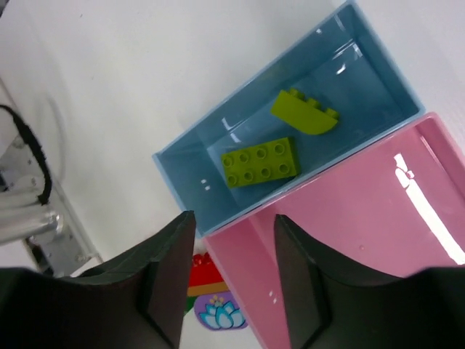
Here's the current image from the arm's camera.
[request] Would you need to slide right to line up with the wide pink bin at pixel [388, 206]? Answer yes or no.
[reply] yes
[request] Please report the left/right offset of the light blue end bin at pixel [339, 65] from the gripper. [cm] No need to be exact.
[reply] right 8 cm
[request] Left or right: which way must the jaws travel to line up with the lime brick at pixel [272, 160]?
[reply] right
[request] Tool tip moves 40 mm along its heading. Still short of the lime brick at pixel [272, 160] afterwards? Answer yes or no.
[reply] yes
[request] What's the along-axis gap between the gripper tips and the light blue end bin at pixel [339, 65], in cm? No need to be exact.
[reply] 13 cm
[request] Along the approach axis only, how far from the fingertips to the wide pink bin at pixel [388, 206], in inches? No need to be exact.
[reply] 2 in
